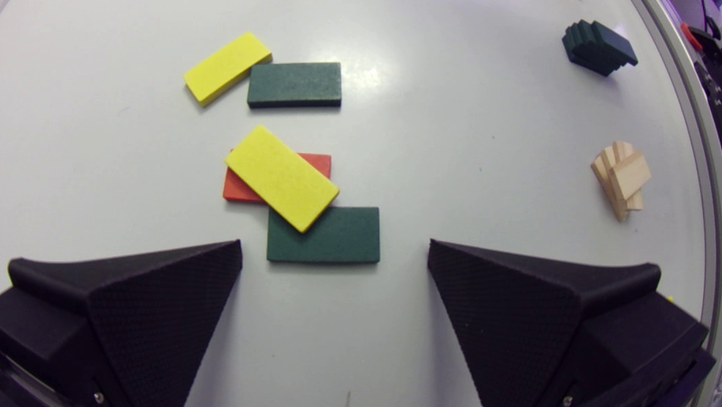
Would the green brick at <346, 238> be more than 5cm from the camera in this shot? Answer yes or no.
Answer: yes
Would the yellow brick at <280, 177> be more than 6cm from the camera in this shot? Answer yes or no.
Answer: yes
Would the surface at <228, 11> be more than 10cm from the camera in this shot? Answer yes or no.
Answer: yes
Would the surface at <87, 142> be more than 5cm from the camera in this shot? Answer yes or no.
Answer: yes
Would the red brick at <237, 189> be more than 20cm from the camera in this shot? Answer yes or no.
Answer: no
